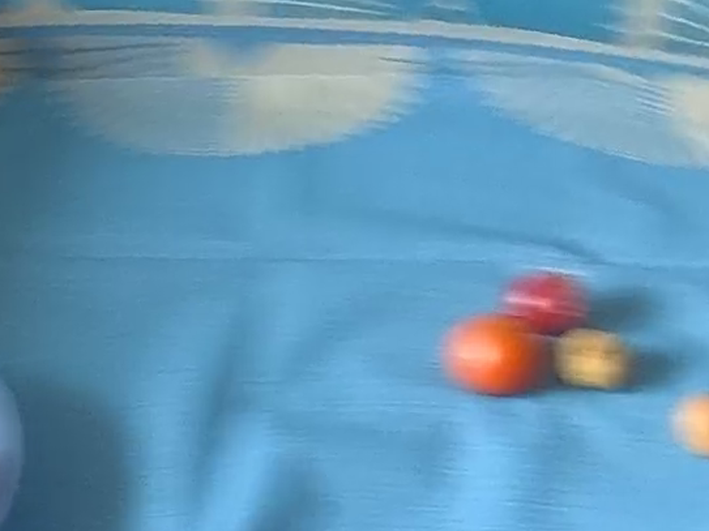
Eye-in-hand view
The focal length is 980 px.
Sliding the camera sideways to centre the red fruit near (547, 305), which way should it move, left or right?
Right

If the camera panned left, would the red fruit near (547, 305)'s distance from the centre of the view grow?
Yes

